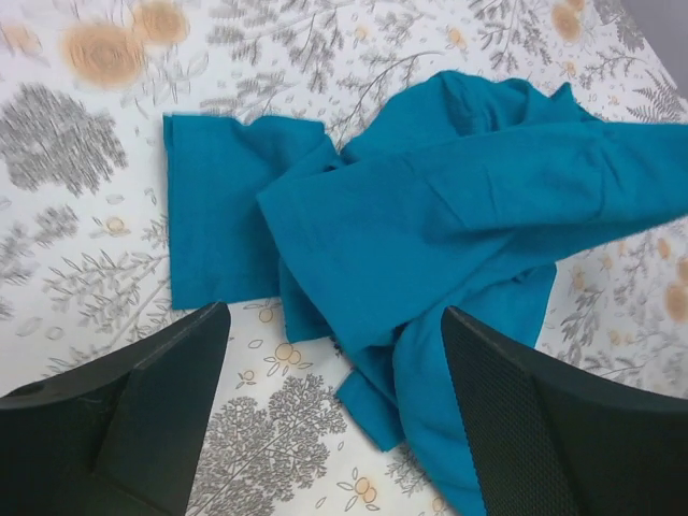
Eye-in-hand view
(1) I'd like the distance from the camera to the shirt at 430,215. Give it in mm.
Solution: 236 mm
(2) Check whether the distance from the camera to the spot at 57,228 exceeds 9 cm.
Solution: yes
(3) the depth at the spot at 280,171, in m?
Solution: 0.249 m
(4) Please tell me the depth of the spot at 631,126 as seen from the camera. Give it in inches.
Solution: 9.4 in
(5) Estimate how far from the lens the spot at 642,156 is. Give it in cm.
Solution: 23.4 cm
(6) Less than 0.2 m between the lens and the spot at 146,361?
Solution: yes
